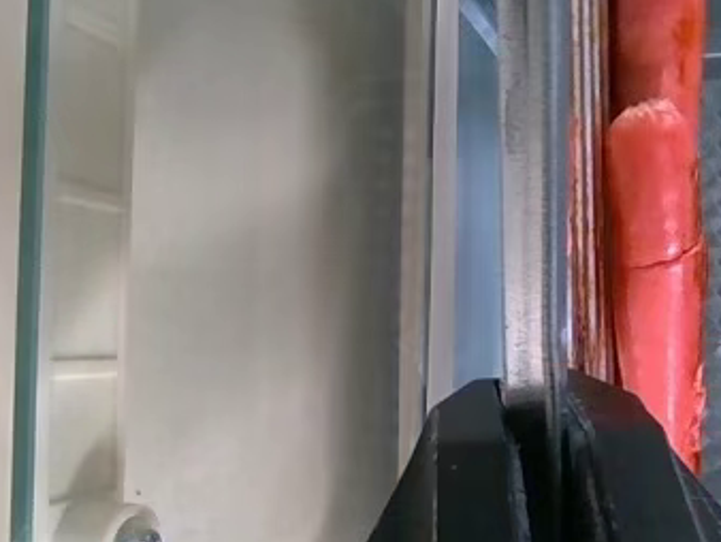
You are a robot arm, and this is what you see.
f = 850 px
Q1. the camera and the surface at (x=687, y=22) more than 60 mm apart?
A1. Yes

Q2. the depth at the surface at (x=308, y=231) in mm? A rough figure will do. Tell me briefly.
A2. Approximately 274 mm.

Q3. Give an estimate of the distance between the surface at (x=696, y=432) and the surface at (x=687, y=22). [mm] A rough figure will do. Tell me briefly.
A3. They're about 64 mm apart.

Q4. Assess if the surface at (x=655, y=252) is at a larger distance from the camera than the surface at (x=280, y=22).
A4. No

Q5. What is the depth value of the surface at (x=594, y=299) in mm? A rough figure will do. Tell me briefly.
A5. 112 mm.

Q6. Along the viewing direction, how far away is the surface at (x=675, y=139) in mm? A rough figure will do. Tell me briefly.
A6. Somewhere near 118 mm.

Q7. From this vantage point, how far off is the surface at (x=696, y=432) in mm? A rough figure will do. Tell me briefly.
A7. Roughly 129 mm from the viewpoint.

